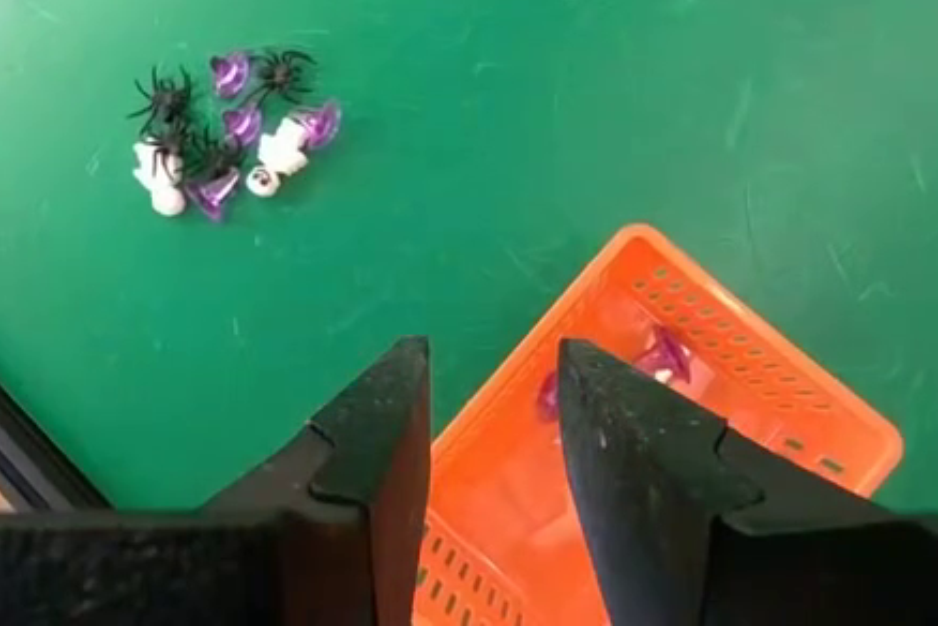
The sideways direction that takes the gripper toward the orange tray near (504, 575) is right.
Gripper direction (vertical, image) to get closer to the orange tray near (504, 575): down.
